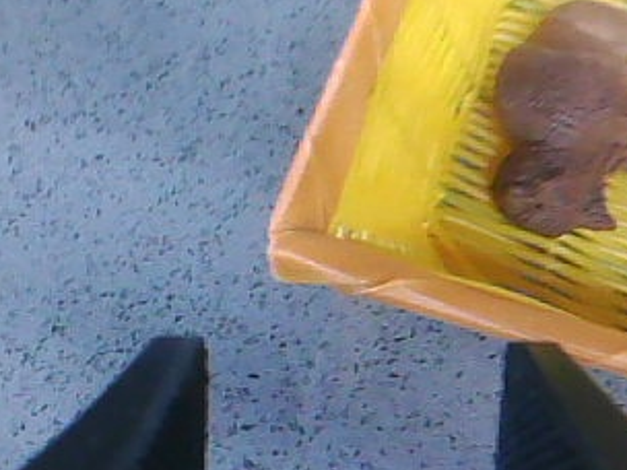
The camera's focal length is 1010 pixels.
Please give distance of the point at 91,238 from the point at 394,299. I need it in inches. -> 5.3
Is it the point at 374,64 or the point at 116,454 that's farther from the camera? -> point at 374,64
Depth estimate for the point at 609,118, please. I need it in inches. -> 11.3
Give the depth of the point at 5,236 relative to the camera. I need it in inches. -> 12.9
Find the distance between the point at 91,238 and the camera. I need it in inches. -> 12.8
